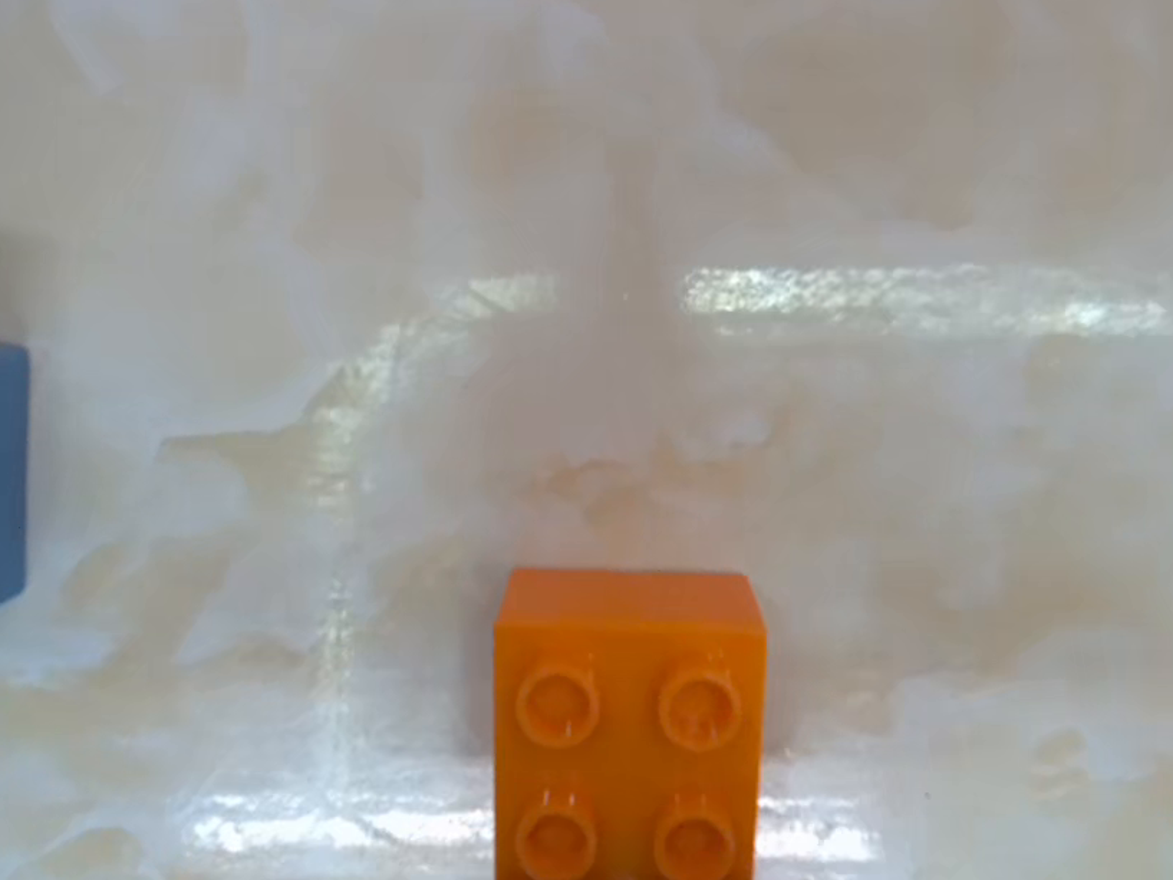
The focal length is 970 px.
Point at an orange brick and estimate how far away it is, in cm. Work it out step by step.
Pixel: (629, 658)
Edge pixels: (496, 737), (760, 737)
Size in pixels = 760 − 496 = 264 px
Physical size ≈ 3.1 cm
Distance from the camera = focal length × physical size ÷ size in pixels = 970 × 3.1 ÷ 264 = 11.4 cm
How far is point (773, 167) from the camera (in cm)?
12.0
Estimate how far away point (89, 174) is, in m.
0.120
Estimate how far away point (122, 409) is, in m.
0.126
